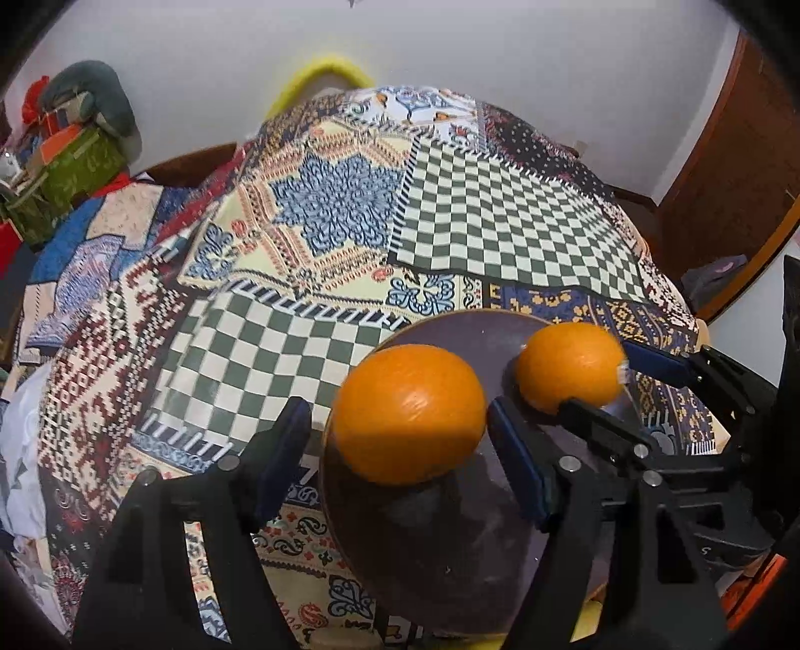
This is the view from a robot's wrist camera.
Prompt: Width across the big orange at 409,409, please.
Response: Close to 5.9 cm.

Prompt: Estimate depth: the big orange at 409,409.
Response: 10.0 cm.

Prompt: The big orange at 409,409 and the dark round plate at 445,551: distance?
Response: Straight line: 8.6 cm.

